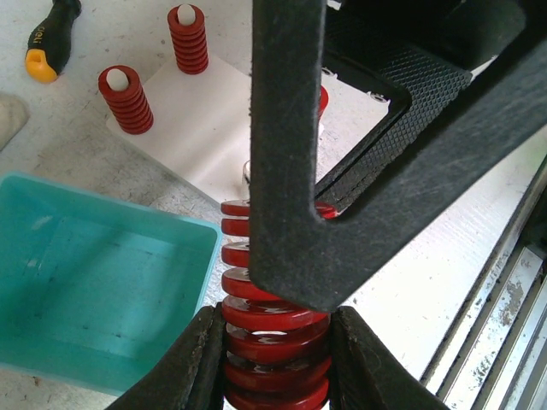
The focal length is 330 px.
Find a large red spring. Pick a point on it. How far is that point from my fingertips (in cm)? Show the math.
Where the fingertips would meet: pixel (281, 326), depth ≈ 9.5 cm
Large red spring: pixel (278, 360), depth ≈ 7.9 cm
Forward = object depth - fingertip depth = 7.9 - 9.5 = -1.6 cm
Right of the fingertips ≈ -0.1 cm
Down from the fingertips ≈ 0.2 cm
Straight-line distance = √(forward² + right² + down²) = √((-1.6)² + (-0.1)² + 0.2²) = 1.6 cm
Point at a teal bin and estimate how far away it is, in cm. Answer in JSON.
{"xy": [105, 275], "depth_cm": 26.3}
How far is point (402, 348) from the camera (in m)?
0.28
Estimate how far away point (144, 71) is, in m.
0.32
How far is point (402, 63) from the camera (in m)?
0.09
